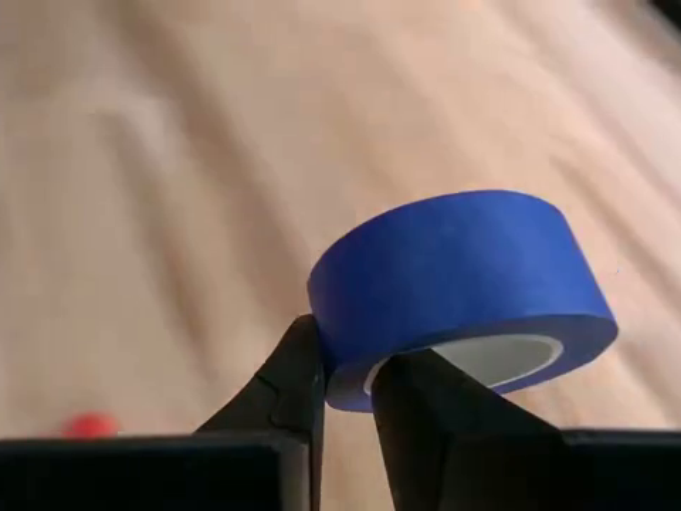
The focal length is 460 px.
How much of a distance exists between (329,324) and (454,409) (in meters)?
0.031

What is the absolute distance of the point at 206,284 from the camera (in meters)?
0.285

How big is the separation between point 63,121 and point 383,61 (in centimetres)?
24.7

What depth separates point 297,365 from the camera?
7.8 centimetres

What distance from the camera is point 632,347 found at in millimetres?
274

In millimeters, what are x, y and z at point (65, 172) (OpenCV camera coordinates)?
(-197, -59, 314)

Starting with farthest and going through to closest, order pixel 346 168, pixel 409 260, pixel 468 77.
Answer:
pixel 468 77
pixel 346 168
pixel 409 260

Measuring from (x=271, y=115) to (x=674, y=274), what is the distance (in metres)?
0.279

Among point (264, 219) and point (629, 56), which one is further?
point (629, 56)

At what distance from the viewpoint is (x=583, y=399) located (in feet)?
0.864

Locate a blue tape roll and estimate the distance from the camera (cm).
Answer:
[456, 277], 7.9 cm

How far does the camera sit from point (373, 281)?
0.084m

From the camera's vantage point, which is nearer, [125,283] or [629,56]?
[125,283]

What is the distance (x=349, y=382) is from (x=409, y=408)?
0.071ft

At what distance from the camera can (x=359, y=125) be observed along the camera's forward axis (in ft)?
1.079

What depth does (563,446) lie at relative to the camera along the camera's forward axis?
38 mm

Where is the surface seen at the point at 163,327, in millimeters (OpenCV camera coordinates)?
(-109, 44, 275)

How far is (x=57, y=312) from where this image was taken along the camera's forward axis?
0.277m
